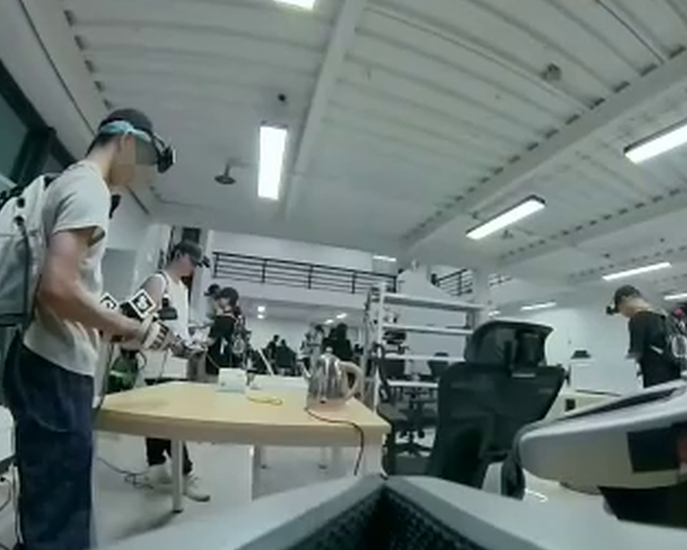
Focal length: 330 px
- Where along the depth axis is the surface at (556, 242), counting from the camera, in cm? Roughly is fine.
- 445 cm.
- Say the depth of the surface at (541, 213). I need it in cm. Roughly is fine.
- 386 cm.
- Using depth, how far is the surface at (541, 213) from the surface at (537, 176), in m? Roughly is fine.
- 0.95 m.
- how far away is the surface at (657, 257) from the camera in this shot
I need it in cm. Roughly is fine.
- 414 cm.
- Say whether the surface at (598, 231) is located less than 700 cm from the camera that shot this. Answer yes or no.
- Yes.
